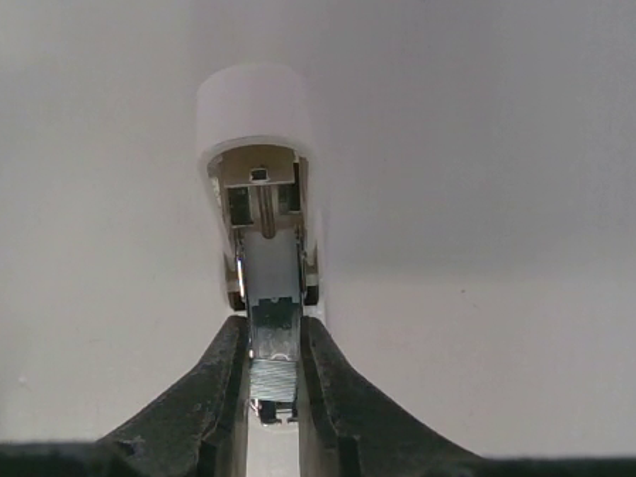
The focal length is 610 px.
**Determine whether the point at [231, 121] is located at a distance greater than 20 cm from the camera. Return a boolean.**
False

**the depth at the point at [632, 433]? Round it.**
The depth is 19 cm.

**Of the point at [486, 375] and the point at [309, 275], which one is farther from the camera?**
The point at [486, 375] is the more distant one.

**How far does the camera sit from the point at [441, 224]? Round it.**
Roughly 18 cm from the viewpoint.

